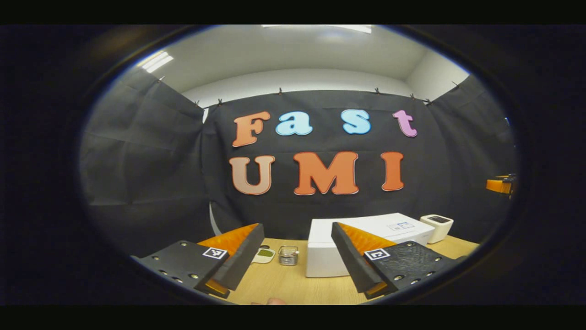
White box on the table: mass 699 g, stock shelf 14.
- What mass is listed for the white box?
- The listed mass is 699 g.
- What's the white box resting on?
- It's resting on the wooden table.
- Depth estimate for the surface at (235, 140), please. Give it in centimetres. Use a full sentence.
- In camera coordinates, the surface at (235, 140) has a depth of 102.3 cm.
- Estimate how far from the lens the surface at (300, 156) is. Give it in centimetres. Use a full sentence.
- The image puts the surface at (300, 156) at a depth of 85.8 cm.
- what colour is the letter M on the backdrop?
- The M is orange.
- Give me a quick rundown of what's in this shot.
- A fisheye view of a two-jaw gripper over a wooden table with a white box and a few small items, in front of black cloth with big letters reading "Fast UMI".
